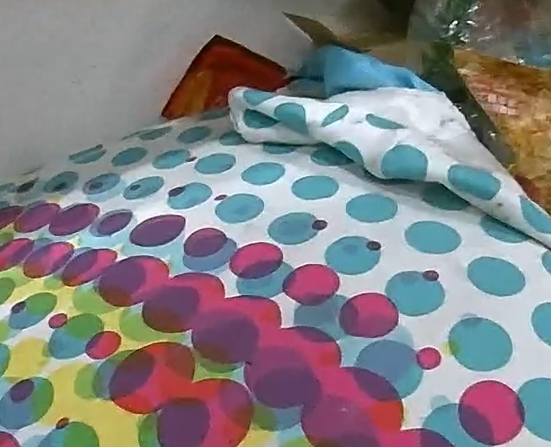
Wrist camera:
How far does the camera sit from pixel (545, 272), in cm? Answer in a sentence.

The range from the camera to pixel (545, 272) is 19.9cm.

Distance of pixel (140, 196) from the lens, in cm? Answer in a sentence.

Pixel (140, 196) has a depth from the camera of 28.7cm.

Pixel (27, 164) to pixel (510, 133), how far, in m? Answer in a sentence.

A straight line from pixel (27, 164) to pixel (510, 133) would be 0.314m long.

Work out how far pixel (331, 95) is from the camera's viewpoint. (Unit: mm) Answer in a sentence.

Along the camera's viewing axis, pixel (331, 95) is 325mm out.

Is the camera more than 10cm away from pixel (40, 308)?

yes

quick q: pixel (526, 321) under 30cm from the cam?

yes

